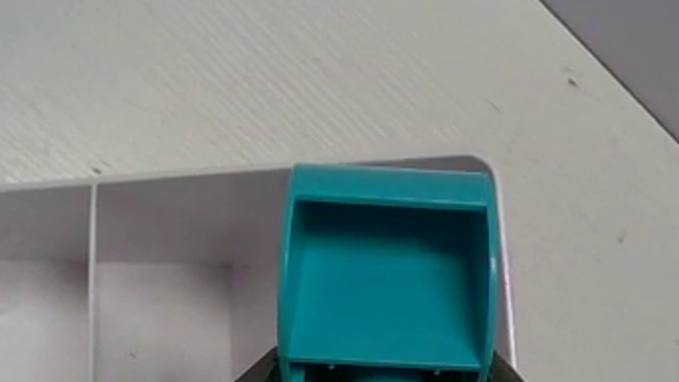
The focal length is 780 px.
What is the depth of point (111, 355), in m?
0.28
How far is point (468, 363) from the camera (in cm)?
12.5
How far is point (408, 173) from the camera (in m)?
0.13
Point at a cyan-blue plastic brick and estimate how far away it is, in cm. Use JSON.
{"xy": [388, 250], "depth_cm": 13.1}
